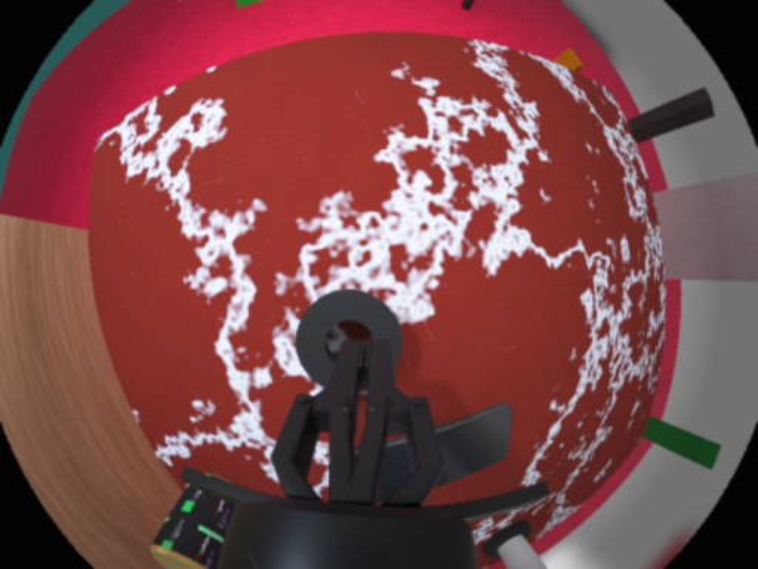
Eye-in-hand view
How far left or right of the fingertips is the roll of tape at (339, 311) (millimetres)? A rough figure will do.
19 millimetres left.
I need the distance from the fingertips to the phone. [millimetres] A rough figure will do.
145 millimetres.
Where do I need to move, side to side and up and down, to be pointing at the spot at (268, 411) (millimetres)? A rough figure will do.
81 millimetres left / 74 millimetres down.
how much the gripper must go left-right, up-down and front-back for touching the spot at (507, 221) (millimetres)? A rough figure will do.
117 millimetres right / 56 millimetres up / 99 millimetres forward.
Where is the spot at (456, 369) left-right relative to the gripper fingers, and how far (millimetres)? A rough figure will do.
70 millimetres right.
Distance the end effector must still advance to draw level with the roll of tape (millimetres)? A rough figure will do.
31 millimetres.
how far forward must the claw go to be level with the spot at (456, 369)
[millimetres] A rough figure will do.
42 millimetres.
